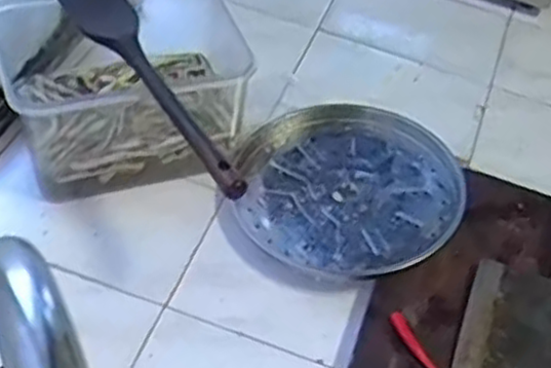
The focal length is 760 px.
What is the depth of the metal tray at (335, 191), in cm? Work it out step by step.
Endpoints: (233, 200), (466, 200)
True size ≈ 23.0 cm
Size in pixels = 466 − 233 = 233 px
Distance from the camera = focal length × true size / size in pixels = 760 × 23.0 / 233 = 75.0 cm
